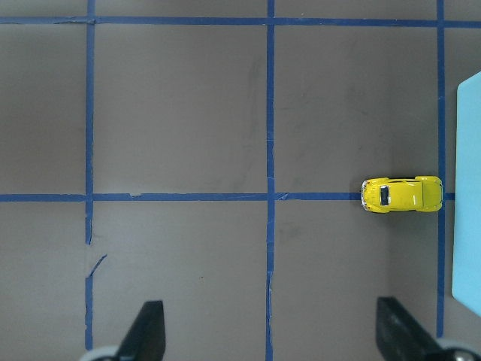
**Question:** What lateral and vertical jog brings the TCP onto the line toward the car at pixel column 418, row 193, in centimeters?
**Answer:** 21.1 cm to the right, 1.5 cm up

**Question:** How far does the TCP still need to travel forward to reach the level of the car at pixel column 418, row 193, in centimeters?
**Answer:** 28.4 cm

